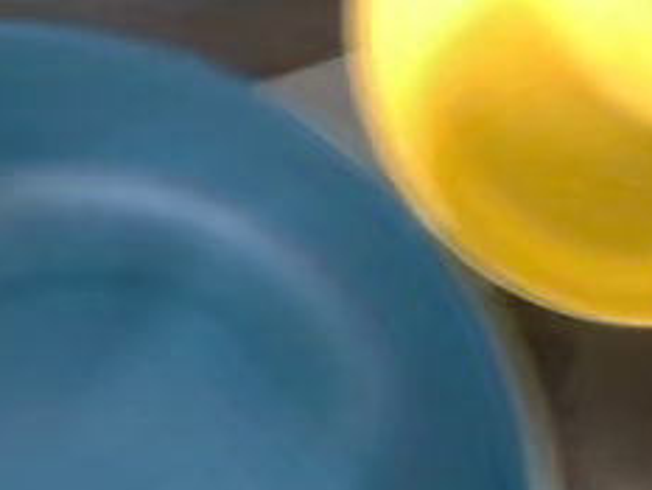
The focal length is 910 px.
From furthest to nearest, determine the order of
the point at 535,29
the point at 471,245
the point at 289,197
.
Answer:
the point at 535,29 → the point at 289,197 → the point at 471,245

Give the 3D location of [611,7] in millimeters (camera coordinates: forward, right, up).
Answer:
(224, 71, 60)

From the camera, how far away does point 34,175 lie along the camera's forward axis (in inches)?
8.72

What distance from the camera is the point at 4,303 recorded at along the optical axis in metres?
0.235

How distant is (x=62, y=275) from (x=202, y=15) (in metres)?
0.078

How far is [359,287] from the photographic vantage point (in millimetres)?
208

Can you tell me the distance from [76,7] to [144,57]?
84 mm

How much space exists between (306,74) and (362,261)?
0.230 feet

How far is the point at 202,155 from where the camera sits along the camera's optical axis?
8.20 inches

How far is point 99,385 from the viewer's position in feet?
0.766

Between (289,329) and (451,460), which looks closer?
(451,460)

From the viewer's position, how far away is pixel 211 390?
0.229 metres

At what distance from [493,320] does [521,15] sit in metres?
0.087

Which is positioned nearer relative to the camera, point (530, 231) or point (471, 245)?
point (471, 245)

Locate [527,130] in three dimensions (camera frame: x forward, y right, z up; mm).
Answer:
(224, 50, 29)

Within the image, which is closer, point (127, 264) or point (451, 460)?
point (451, 460)

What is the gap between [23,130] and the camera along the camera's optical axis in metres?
0.212

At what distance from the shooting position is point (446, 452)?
0.649ft

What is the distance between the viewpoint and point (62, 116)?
0.209 metres

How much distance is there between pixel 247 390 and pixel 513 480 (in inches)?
2.96

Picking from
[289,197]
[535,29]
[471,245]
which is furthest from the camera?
[535,29]

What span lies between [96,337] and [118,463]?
0.030m

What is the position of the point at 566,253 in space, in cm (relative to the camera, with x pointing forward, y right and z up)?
(20.9, 5.6, -0.2)
